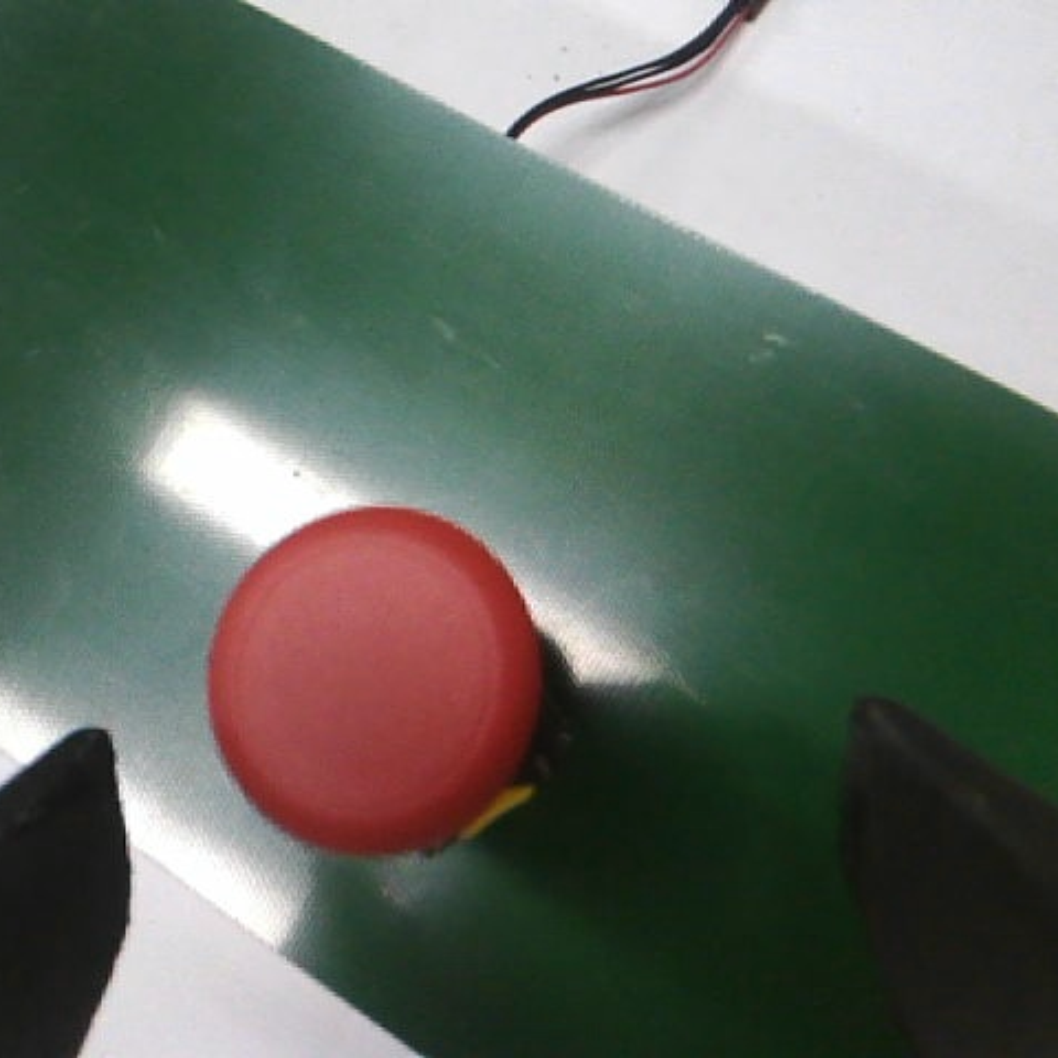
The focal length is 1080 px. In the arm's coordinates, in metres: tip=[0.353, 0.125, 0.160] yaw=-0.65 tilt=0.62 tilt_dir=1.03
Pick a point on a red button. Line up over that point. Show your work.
Red button: pixel (378, 655)
Where the gripper would land: (499, 801)
Offset right in the picture ≈ -0.012 m
Offset up in the picture ≈ 0.015 m
Picture right, in the arm's axes = (cos(yaw), sin(yaw)) = (cos(-0.65), sin(-0.65)) = (0.796, -0.605)
Picture up, in the arm's axes = (-sin(yaw), cos(yaw)) = (0.605, 0.796)
Move = offset right × picture right + offset up × picture up = -0.012 × (0.796, -0.605) + 0.015 × (0.605, 0.796) = (0.000, 0.019) m
New position = tip + move = (0.353, 0.125) + (0.000, 0.019) = (0.353, 0.144) m
Distance to move = √(0.000² + 0.019²) = 0.019 m
Lined up before the move (within 0.02 m)? 0.019 < 0.02, so yes
